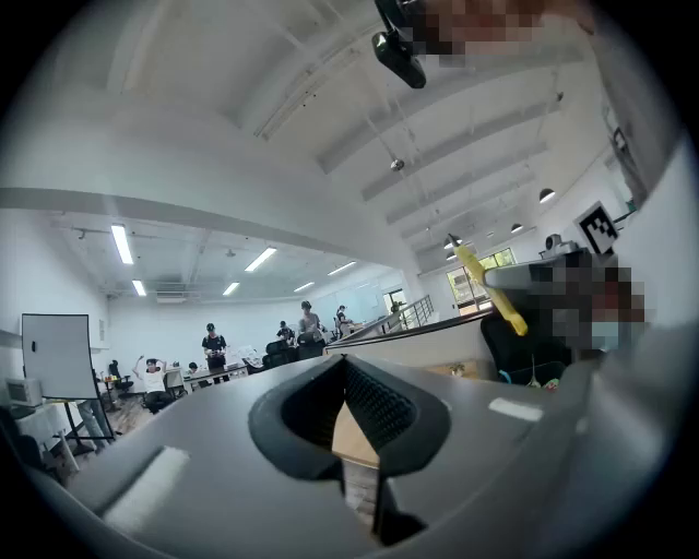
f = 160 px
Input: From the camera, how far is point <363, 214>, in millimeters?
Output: Point <363, 214> sits about 3582 mm away.
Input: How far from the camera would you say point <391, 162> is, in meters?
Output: 3.075 m from the camera.
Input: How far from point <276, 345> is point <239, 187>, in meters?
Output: About 1.996 m, straight-line.
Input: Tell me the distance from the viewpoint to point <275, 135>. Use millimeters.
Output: Depth: 1717 mm.
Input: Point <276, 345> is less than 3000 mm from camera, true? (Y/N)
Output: Y
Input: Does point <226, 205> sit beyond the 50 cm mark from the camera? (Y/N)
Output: Y
